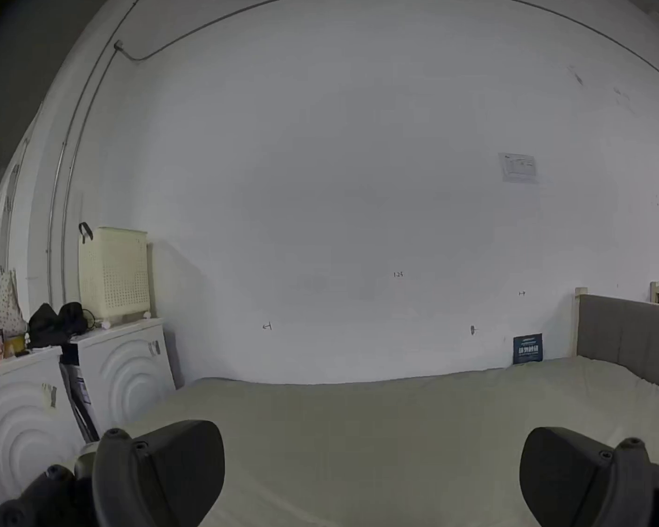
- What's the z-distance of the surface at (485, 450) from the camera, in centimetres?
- 45.0 centimetres.
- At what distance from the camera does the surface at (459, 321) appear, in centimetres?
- 107.0 centimetres.
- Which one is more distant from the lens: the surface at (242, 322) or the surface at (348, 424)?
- The surface at (242, 322).
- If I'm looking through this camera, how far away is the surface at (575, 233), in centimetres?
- 96.3 centimetres.
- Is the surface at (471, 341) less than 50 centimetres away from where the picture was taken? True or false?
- False.
